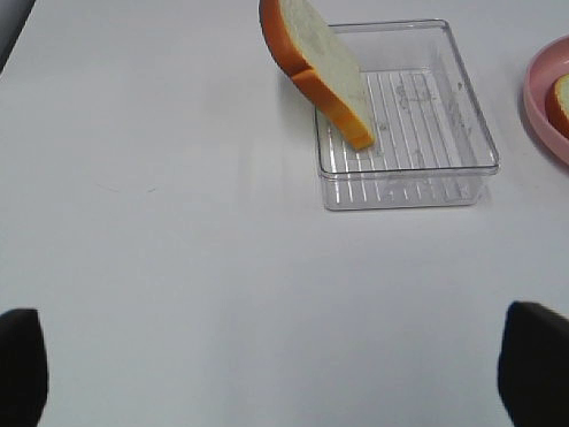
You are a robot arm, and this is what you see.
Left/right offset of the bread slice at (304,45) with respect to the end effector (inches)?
1.1 in right.
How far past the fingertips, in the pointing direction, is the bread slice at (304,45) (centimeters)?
Approx. 34.6 cm.
